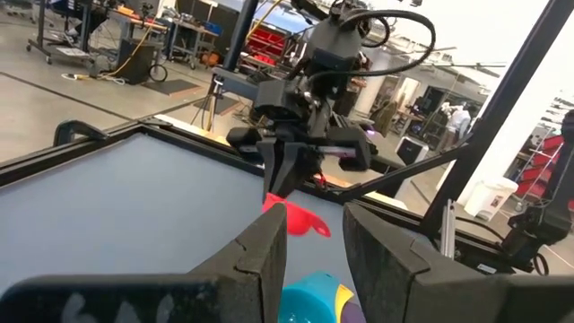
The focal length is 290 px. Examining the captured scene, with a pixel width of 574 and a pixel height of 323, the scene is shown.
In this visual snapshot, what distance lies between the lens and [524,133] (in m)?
3.378

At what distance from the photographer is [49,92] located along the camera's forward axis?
2.698m

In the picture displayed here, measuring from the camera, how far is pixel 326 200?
0.675 meters

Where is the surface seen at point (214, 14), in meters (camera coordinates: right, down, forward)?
(-1.228, -2.455, 4.743)

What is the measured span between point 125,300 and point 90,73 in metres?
4.424

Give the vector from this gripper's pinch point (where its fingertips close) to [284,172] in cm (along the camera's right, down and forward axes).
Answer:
(-1.6, -0.9, 22.1)

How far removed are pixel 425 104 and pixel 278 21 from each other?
262.5 centimetres

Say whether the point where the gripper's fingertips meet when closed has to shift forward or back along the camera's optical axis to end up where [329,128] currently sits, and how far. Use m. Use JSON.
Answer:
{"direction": "forward", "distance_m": 0.231}

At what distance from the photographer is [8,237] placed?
0.994 feet

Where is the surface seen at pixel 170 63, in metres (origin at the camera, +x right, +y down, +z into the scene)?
(-2.124, -1.806, 5.170)

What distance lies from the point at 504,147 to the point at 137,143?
13.381 feet

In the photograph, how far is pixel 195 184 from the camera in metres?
0.535

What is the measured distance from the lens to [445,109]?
405.5cm

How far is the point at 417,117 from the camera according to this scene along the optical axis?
13.549ft

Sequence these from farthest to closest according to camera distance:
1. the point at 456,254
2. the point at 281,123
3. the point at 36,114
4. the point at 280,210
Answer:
the point at 36,114
the point at 456,254
the point at 281,123
the point at 280,210

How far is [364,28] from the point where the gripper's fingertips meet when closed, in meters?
0.311

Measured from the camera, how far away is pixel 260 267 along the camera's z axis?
0.060 m

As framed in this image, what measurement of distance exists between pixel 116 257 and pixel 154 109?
330.5cm

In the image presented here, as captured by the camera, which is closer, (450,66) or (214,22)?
(450,66)

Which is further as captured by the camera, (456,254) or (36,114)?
(36,114)

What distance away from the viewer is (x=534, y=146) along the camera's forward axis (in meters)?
3.769

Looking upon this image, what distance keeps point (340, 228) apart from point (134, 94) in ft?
12.031

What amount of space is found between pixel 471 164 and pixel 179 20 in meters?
5.169

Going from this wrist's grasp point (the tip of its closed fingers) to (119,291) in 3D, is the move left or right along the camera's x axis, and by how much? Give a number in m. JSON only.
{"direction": "left", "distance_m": 0.031}

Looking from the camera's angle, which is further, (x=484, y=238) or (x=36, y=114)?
(x=36, y=114)

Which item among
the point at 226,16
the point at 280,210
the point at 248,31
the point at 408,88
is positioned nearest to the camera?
the point at 280,210

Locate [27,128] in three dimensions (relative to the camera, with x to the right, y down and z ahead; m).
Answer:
(-1.850, -0.250, 2.026)
